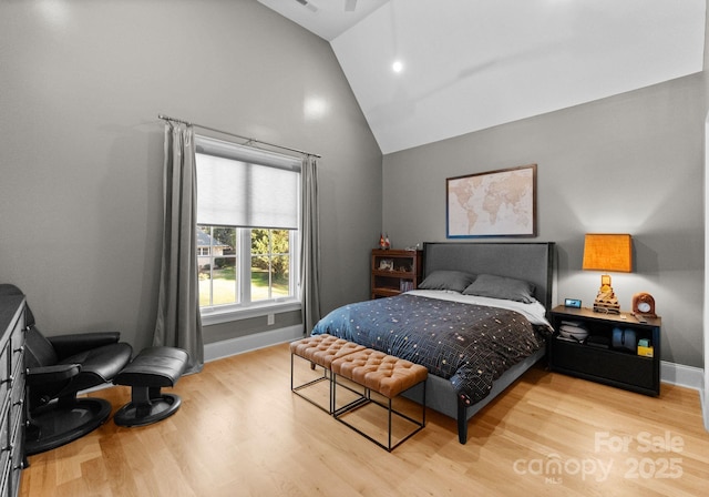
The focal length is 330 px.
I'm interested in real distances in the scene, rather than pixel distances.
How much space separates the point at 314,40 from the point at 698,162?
4256mm

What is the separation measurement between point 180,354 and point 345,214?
9.18 ft

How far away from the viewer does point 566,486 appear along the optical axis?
5.56ft

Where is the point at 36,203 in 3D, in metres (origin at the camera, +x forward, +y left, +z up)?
(2.47, 2.39, 0.34)

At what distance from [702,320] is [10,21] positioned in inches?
232

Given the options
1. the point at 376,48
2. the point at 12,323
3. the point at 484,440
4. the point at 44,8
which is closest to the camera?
the point at 12,323

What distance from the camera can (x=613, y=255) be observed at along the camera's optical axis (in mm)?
2938

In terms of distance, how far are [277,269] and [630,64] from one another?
13.6ft

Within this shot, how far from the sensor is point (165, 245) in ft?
9.89

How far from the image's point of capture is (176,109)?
10.3ft

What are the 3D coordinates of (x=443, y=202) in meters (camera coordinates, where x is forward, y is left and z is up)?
(4.58, -1.24, 0.64)

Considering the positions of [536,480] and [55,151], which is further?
[55,151]

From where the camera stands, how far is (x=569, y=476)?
176cm

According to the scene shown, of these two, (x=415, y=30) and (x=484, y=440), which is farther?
(x=415, y=30)

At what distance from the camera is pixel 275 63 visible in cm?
388

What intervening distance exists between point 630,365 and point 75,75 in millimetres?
5098

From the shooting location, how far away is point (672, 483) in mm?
1727

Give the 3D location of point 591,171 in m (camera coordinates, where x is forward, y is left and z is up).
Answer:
(3.39, -2.43, 0.79)

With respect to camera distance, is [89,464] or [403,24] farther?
[403,24]

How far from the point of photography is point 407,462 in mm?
1875

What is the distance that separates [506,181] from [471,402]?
9.33 feet

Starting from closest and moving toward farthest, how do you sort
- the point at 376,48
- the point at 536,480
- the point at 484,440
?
the point at 536,480
the point at 484,440
the point at 376,48

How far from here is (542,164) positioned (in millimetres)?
3723
